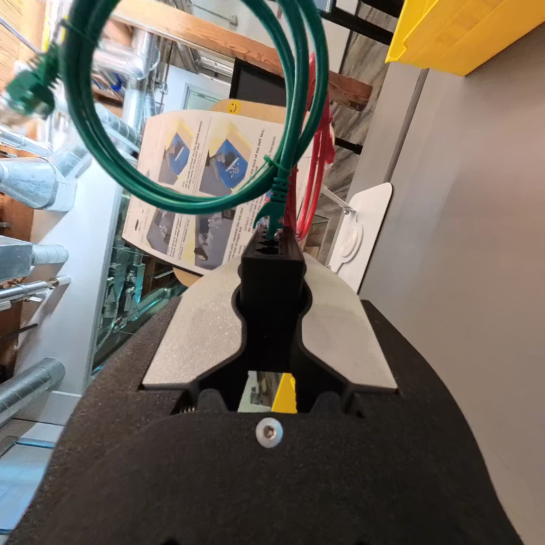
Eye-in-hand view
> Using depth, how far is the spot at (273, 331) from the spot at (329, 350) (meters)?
0.028 meters
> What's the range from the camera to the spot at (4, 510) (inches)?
77.6 inches
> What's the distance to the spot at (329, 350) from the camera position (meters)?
0.072 meters
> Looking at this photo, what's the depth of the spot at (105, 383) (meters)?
0.062 meters
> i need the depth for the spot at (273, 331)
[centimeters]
9.4 centimeters
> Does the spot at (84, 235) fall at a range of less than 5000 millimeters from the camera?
Yes
